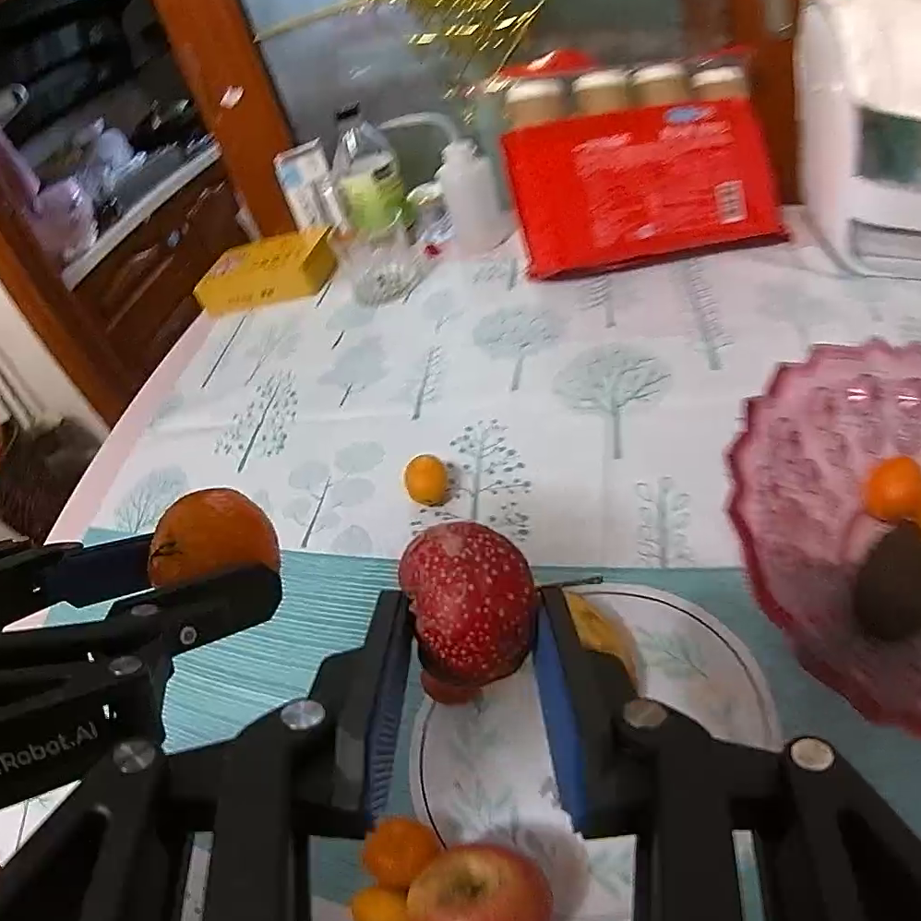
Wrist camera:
Plotting raw top-origin pixel (x, y) centers on a standard y-up chart, which point sits nearer the chart's bottom, the red apple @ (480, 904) or the red speckled fruit @ (470, 583)?
[1] the red speckled fruit
[2] the red apple
1

Sorting objects by depth in ascending order, with depth measured from the camera, which comes first, the red apple or the red speckled fruit @ (470, 583)?
[1] the red apple
[2] the red speckled fruit
2

When handing tools across in bottom-to-top image order, which of the red apple or the red speckled fruit @ (470, 583) passes over first?
[1] the red apple
[2] the red speckled fruit
1

